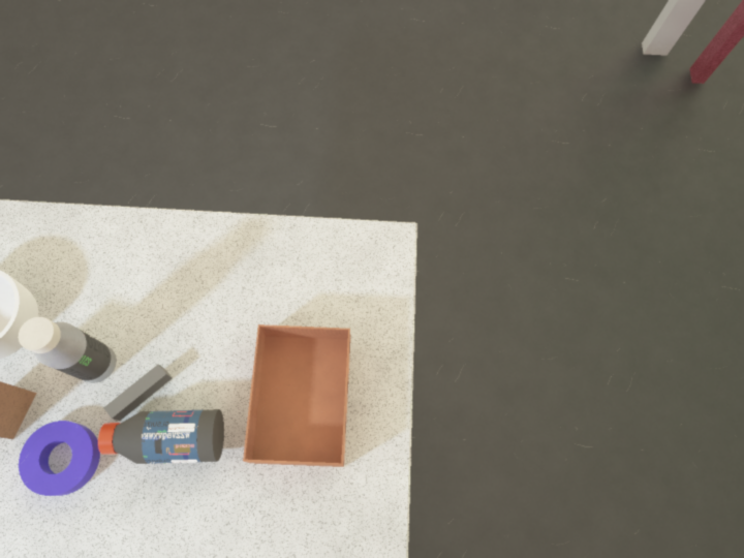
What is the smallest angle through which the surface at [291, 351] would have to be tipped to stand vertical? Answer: 90 degrees
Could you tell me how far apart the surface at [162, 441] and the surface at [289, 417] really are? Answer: 12.7 cm
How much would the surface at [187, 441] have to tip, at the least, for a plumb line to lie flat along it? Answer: 72 degrees
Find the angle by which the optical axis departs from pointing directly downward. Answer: 20 degrees
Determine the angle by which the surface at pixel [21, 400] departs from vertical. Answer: 0 degrees
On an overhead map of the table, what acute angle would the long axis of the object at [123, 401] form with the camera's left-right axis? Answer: 43 degrees
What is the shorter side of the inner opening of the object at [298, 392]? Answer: 9.2 cm
